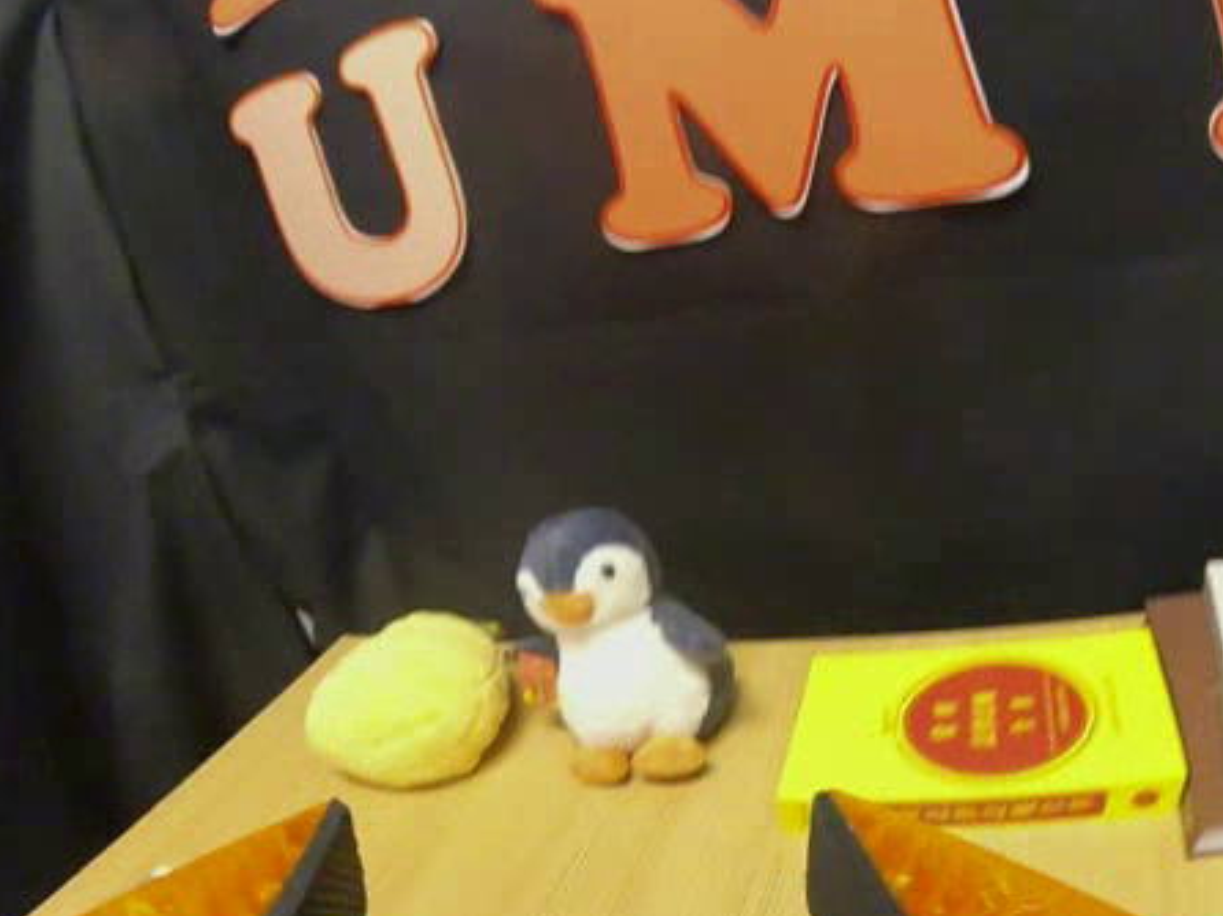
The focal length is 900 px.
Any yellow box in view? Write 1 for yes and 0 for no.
1
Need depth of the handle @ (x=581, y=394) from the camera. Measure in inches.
No handle in this image.
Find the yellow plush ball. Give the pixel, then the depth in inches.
(x=412, y=700), 25.3 in
